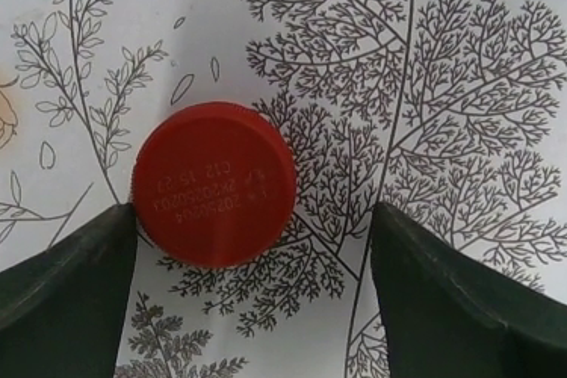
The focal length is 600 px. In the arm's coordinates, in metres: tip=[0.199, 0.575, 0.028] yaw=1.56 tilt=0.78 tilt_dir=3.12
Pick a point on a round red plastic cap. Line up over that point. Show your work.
Round red plastic cap: pixel (215, 176)
Going straight down, the gripper lands at: (252, 217)
Gap right in the image ≈ -0.008 m
Gap up in the image ≈ 0.012 m
Image right, in the arm's axes = (cos(yaw), sin(yaw)) = (cos(1.56), sin(1.56)) = (0.011, 1.000)
Image up, in the arm's axes = (-sin(yaw), cos(yaw)) = (-1.000, 0.011)
Move = gap right · image right + gap up · image up = -0.008 · (0.011, 1.000) + 0.012 · (-1.000, 0.011) = (-0.012, -0.008) m
New position = tip + move = (0.199, 0.575) + (-0.012, -0.008) = (0.187, 0.567) m
Distance to move = √((-0.012)² + (-0.008)²) = 0.014 m
Already lined up (within 0.02 m)? 0.014 < 0.02, so yes
